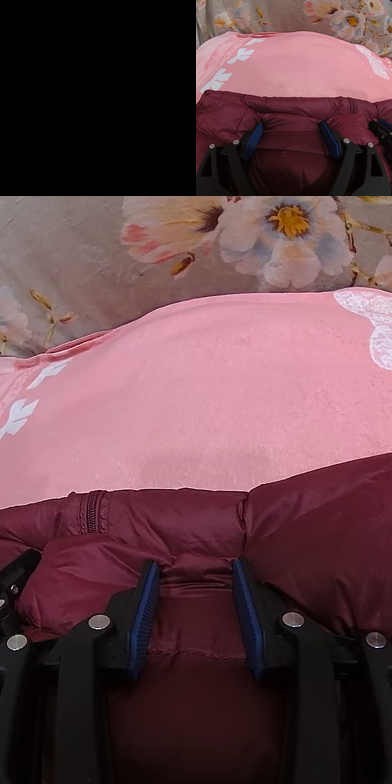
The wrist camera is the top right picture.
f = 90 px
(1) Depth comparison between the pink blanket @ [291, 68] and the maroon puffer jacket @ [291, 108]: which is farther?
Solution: The pink blanket, it's more distant.
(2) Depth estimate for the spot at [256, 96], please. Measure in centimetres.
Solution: I'd estimate 12.8 centimetres.
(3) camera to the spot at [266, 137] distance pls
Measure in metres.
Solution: I'd say 0.102 metres.
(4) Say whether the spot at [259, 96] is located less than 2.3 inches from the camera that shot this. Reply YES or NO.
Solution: NO
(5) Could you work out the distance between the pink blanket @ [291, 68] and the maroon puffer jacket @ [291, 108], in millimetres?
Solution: I'd say 148 millimetres.
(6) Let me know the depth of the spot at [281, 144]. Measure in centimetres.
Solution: Maybe 9.0 centimetres.
